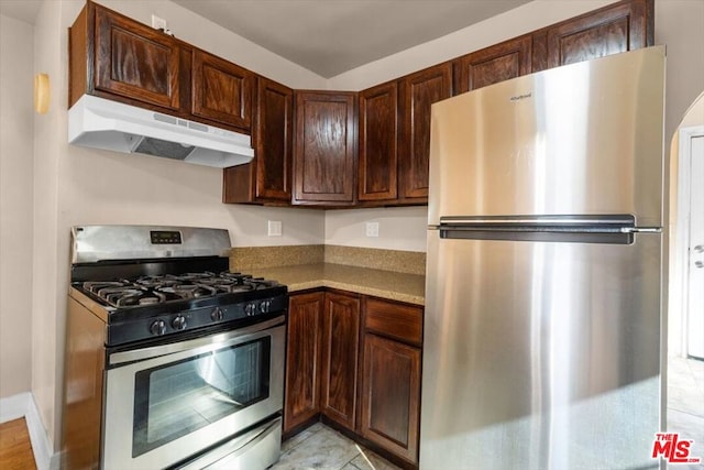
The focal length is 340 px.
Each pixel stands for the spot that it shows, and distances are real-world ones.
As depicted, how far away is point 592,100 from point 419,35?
5.02 feet

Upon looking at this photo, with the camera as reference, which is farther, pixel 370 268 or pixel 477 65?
pixel 370 268

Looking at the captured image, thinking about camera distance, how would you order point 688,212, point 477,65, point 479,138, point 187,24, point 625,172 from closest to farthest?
point 625,172 < point 479,138 < point 477,65 < point 187,24 < point 688,212

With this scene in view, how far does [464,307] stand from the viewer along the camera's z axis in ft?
4.70

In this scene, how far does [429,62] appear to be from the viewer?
2408 mm

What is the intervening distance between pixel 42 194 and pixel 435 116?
2196 mm

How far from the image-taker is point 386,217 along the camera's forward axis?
2580 mm

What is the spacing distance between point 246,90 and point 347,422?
2058 mm

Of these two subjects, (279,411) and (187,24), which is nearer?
(279,411)

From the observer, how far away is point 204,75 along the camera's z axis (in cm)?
186

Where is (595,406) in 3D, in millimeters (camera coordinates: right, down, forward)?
(825, 581, 1146)

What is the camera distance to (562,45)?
60.3 inches

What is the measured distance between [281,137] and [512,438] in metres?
2.04

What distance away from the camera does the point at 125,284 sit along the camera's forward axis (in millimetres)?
1607

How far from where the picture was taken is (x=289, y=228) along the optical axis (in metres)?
2.72

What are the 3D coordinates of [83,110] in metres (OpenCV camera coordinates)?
(-1.17, -0.54, 1.47)

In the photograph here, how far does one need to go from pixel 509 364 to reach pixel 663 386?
0.44 m

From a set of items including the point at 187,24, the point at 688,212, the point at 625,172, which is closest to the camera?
the point at 625,172

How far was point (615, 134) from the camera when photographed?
3.67 feet

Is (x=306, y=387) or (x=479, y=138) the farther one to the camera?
(x=306, y=387)

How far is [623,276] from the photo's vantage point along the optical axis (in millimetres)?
1104

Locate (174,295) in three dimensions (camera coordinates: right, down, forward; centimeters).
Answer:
(-74, 25, 142)

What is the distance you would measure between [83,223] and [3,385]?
4.49 ft
